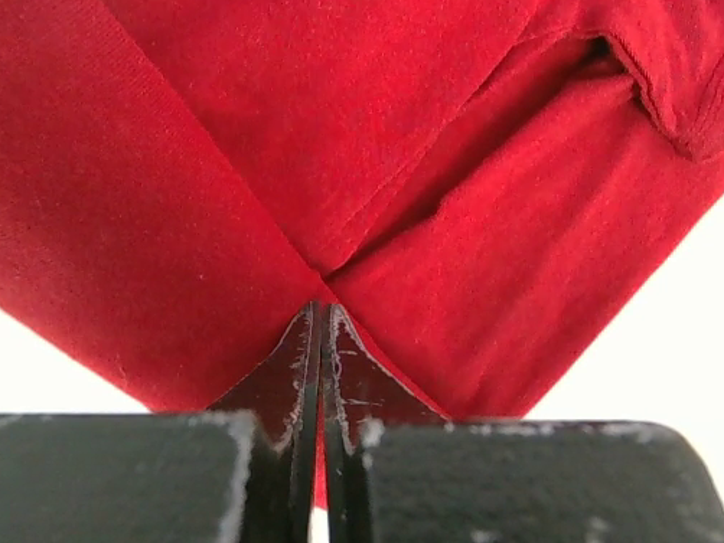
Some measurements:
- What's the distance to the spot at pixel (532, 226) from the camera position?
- 20.3 cm
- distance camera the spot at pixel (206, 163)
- 12.8 cm
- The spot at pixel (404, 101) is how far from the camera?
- 15.2 cm
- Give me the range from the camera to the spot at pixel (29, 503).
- 3.1 cm
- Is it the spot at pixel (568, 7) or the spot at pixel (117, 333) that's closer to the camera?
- the spot at pixel (117, 333)
